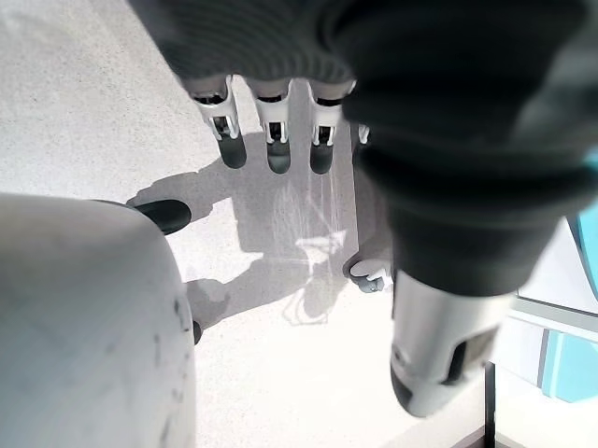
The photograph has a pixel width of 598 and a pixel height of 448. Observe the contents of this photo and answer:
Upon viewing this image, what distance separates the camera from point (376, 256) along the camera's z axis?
0.84 metres

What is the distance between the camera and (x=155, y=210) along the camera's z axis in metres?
0.60

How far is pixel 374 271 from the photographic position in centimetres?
78.6

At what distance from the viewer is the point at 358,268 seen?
843mm

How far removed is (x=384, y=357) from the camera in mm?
943

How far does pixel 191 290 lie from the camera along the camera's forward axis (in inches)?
26.84

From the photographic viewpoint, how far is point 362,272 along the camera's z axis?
81.6 centimetres
